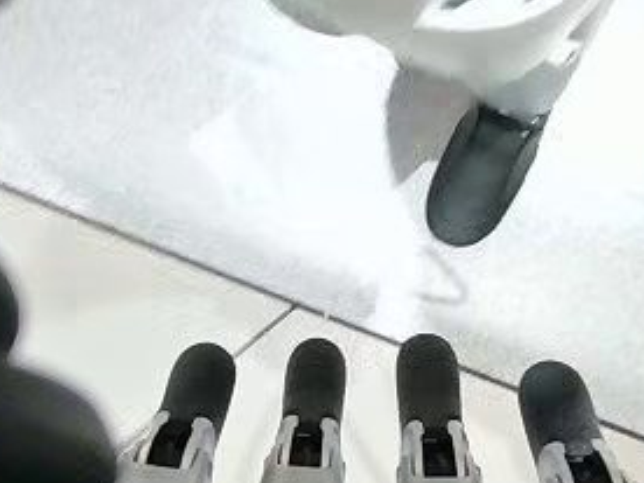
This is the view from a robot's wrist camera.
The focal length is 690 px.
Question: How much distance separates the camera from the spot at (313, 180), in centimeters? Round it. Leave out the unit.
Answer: 63

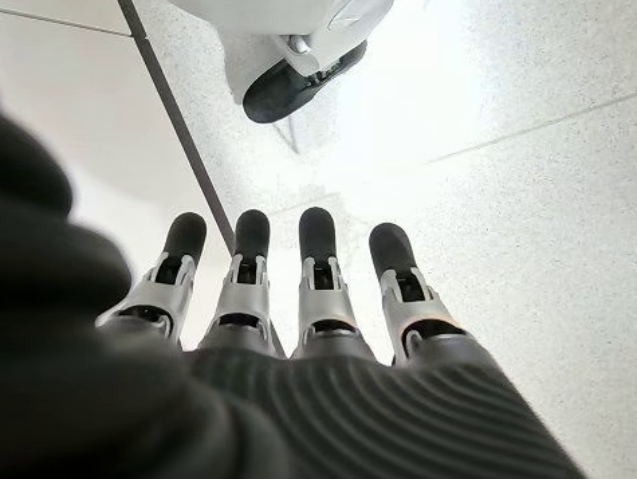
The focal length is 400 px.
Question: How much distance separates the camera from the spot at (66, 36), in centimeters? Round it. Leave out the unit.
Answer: 35

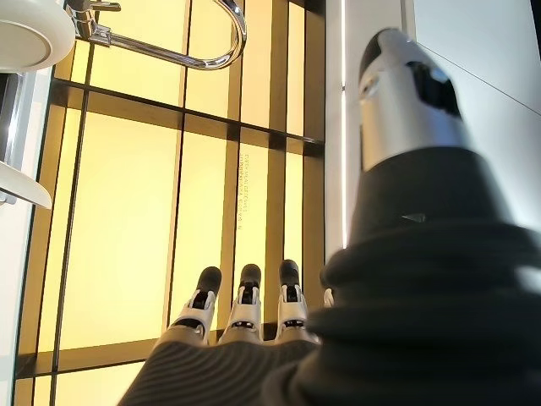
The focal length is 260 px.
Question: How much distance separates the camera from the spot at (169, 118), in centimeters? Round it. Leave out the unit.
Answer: 67

